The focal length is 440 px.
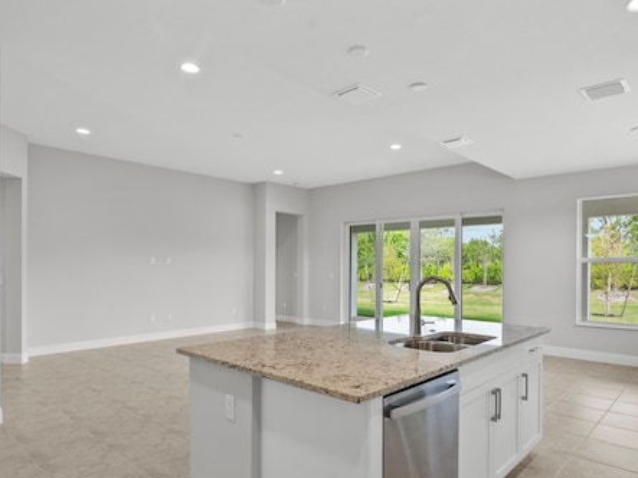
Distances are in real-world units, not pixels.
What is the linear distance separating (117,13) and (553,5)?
2619 millimetres

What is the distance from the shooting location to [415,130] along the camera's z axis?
4.29 meters

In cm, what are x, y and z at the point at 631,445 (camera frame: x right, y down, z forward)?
(228, 150, 303)

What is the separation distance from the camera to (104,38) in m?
3.28

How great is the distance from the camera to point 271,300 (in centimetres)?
871

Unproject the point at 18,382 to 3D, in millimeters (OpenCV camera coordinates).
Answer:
(-3237, 1552, 4747)

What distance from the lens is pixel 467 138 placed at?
456cm

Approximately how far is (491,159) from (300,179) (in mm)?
3984

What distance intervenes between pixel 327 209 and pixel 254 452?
7564mm

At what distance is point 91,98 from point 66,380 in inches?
118

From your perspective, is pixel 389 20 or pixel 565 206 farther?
pixel 565 206

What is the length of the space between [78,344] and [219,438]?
5.49 meters

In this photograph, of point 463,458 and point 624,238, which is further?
point 624,238

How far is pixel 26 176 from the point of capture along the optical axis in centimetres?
589

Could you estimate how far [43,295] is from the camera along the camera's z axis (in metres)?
6.18

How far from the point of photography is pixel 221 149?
6.28 m

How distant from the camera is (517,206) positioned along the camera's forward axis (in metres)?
6.58

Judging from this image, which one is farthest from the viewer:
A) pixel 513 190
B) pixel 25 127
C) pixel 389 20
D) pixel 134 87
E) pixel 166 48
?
pixel 513 190

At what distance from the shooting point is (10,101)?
469 centimetres

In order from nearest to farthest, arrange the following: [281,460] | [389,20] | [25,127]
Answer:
[281,460] < [389,20] < [25,127]

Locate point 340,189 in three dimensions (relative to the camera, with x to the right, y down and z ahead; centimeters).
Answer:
(45, -100, 900)

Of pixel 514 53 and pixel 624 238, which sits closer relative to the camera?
pixel 514 53

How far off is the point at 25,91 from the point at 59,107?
0.39 metres
